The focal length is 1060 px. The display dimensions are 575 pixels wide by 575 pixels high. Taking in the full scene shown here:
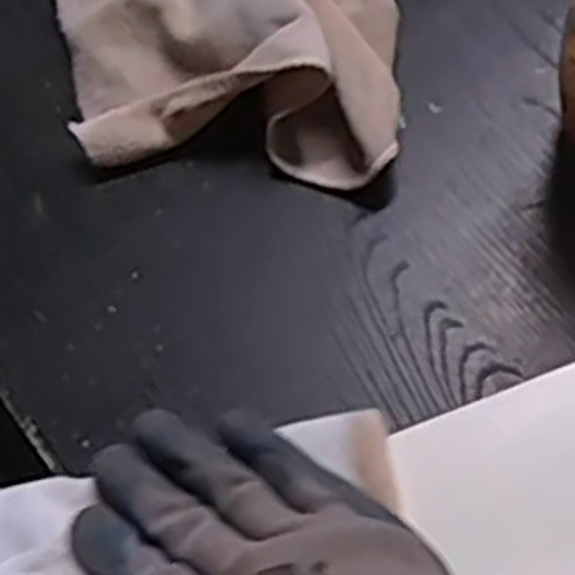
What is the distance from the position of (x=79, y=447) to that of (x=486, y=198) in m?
0.206

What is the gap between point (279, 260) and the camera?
0.475 metres

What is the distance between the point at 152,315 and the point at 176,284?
0.018 meters

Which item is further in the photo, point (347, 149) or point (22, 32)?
point (22, 32)

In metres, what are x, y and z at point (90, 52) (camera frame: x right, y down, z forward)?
(-0.092, -0.110, 0.525)

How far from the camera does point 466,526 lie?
0.409m

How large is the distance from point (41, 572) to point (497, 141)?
27.0 cm

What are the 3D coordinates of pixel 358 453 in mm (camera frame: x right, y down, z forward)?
(26, 62, 393)

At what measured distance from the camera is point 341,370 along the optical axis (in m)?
0.448

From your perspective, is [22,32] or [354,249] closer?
[354,249]

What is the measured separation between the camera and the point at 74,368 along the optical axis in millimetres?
461

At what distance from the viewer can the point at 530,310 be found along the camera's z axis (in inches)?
17.45

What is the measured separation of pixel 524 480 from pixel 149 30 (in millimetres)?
271

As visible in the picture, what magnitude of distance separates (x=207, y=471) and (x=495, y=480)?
116 mm

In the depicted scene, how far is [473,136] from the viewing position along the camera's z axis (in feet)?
1.600

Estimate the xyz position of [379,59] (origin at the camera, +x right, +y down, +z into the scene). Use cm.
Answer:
(4.2, -10.2, 48.6)

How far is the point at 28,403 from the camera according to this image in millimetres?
458

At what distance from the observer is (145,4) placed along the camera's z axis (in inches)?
20.25

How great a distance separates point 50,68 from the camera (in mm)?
538

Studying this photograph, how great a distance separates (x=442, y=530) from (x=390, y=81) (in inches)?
7.87
